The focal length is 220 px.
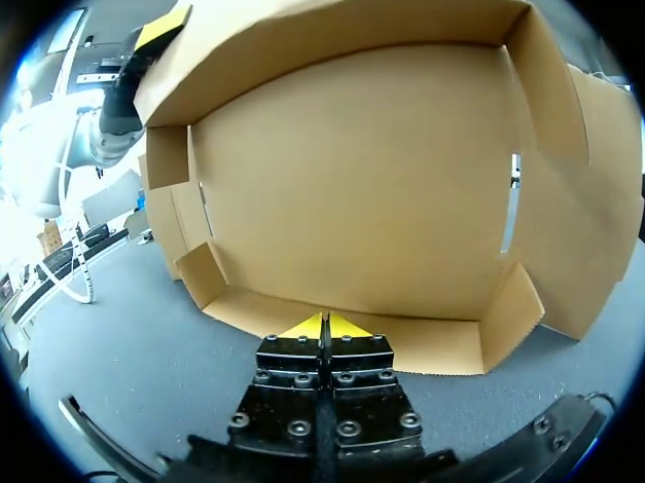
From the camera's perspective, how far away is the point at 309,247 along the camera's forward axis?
0.121 metres

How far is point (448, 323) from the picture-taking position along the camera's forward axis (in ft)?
0.331

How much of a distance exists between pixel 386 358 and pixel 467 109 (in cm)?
10.4

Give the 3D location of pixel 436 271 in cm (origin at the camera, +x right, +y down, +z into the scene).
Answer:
(5.4, 1.5, 9.3)

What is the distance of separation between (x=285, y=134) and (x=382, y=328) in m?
0.116

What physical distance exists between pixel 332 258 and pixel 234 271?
0.094m

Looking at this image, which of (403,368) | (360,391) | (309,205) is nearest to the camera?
(360,391)

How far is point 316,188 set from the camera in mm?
103

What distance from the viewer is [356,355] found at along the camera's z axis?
72mm

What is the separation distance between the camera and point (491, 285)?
8.1 centimetres

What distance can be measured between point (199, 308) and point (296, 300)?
0.269 ft

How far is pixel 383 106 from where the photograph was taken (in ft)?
0.248

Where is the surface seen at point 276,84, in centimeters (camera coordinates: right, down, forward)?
(-2.4, -8.0, 8.8)

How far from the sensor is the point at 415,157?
3.14 inches

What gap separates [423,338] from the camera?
3.82 inches

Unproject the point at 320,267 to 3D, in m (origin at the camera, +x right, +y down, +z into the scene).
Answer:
(-0.001, 0.015, 0.124)

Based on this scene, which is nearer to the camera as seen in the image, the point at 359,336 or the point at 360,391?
the point at 360,391

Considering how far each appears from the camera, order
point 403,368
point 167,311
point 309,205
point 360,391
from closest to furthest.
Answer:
point 360,391
point 403,368
point 309,205
point 167,311

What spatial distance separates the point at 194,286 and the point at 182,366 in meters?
0.068

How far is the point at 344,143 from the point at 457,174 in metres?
0.050

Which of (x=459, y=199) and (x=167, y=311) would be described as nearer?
(x=459, y=199)

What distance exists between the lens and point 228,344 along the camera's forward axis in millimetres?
111

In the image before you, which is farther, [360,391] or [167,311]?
[167,311]
